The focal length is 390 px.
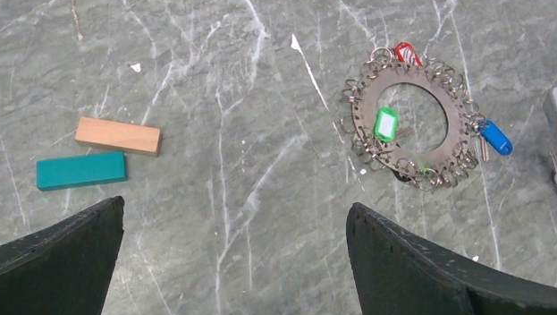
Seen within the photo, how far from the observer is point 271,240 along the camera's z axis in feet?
1.194

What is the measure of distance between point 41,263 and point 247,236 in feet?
0.915

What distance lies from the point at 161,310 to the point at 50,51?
28.0 centimetres

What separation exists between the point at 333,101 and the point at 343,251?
6.34 inches

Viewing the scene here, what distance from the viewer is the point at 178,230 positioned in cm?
34.8

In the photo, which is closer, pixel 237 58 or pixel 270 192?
pixel 270 192

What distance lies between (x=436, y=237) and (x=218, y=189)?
226 mm

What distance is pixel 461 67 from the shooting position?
486 millimetres

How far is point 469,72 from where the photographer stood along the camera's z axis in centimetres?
48.5

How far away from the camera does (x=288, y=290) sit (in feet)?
1.155

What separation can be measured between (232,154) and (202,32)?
0.145 meters

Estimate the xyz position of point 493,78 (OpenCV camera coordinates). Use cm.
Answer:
(26.2, -9.6, 49.1)

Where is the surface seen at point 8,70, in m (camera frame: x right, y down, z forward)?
(-0.267, -0.086, 0.361)

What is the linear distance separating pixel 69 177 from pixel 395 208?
31.6 cm

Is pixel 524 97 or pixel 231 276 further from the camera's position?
pixel 524 97

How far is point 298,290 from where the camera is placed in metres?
0.354

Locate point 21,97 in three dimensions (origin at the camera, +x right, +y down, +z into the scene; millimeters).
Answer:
(-250, -58, 355)

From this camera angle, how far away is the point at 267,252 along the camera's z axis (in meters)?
0.359

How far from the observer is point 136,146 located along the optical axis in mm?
351

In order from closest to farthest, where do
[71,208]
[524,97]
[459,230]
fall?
[71,208]
[459,230]
[524,97]

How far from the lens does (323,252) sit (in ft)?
1.216

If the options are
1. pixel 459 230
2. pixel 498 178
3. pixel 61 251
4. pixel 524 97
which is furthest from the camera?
pixel 524 97

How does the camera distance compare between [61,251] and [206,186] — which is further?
[206,186]
